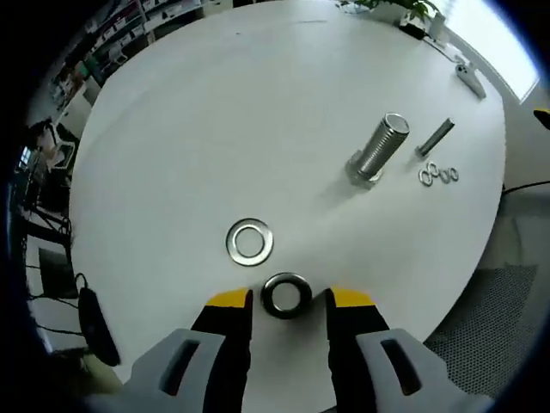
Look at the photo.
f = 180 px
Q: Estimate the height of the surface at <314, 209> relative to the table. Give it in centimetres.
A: 0.0 centimeters
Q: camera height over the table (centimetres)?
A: 13.8 centimeters
